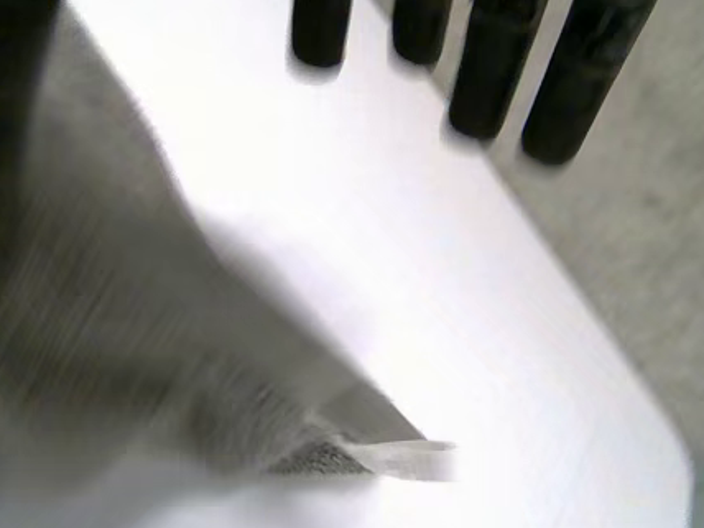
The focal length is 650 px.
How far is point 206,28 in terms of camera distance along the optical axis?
1.472ft

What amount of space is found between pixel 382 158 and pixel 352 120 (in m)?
0.040

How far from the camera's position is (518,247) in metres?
0.637

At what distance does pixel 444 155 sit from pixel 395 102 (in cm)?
6.9

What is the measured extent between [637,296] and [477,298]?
0.215 m

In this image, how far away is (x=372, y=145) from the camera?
1.775ft

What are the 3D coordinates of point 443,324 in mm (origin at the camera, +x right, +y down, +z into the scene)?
(67, 45, 490)

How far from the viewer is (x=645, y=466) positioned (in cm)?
58.7

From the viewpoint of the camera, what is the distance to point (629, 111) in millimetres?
620

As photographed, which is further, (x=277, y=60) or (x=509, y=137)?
(x=509, y=137)

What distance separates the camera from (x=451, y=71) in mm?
684

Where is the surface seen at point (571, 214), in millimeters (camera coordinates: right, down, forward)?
(220, -50, 669)

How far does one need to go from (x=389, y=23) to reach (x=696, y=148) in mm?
321

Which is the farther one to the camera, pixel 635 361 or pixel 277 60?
pixel 635 361

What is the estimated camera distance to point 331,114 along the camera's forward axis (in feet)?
1.687

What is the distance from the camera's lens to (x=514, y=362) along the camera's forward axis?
53.2cm

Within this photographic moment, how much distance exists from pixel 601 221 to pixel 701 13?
0.199 meters

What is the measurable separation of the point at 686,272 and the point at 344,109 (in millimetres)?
363

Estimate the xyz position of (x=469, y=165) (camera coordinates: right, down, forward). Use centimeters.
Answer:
(11.6, -9.8, 65.3)

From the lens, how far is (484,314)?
53.6 cm

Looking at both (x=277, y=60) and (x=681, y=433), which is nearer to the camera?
(x=277, y=60)
